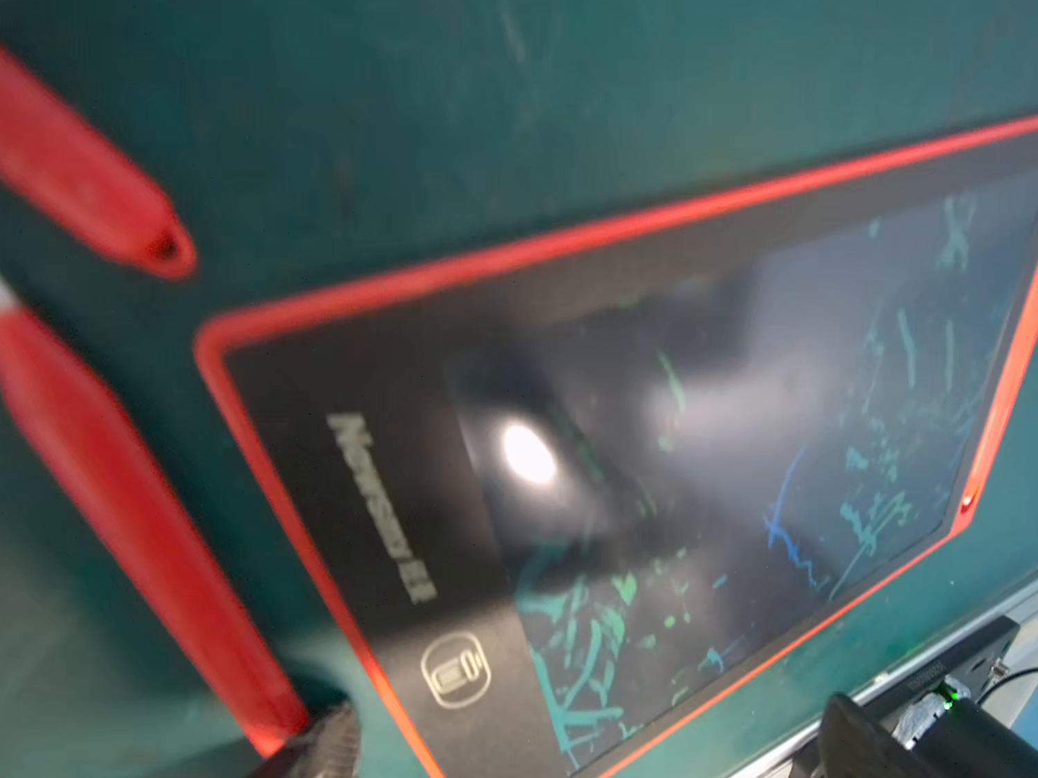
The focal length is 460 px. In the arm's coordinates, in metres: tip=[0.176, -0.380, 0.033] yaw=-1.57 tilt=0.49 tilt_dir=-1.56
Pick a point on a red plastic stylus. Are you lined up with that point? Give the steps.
Red plastic stylus: at (128, 495)
Spot straight below the gripper: (550, 638)
Offset right in the image ≈ -0.058 m
Offset up in the image ≈ 0.055 m
Image right, in the arm's axes = (cos(yaw), sin(yaw)) = (cos(-1.57), sin(-1.57)) = (0.001, -1.000)
Image up, in the arm's axes = (-sin(yaw), cos(yaw)) = (1.000, 0.001)
Move = offset right · image right + offset up · image up = -0.058 · (0.001, -1.000) + 0.055 · (1.000, 0.001) = (0.055, 0.058) m
Goal = tip + move = (0.176, -0.380) + (0.055, 0.058) = (0.231, -0.322) m
Length of the move = √(0.055² + 0.058²) = 0.080 m
Lined up (within 0.02 m)? 0.080 ≥ 0.02, so no
